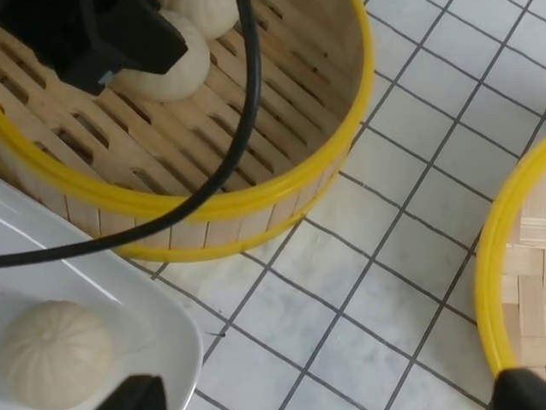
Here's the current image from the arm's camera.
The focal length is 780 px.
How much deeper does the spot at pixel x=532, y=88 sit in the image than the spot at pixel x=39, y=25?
The spot at pixel x=532, y=88 is farther by 19.9 centimeters.
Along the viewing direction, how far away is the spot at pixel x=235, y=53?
It's about 47.1 centimeters away.
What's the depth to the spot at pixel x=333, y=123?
45.2 centimeters.
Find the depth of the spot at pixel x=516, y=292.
The camera is 42.2 centimeters from the spot at pixel x=516, y=292.
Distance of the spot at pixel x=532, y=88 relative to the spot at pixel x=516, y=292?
Straight line: 16.5 centimeters.
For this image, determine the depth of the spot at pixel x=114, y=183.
Looks like 41.9 centimeters.
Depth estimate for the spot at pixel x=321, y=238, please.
The spot at pixel x=321, y=238 sits about 44.9 centimeters away.
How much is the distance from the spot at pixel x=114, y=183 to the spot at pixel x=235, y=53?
About 11.4 centimeters apart.
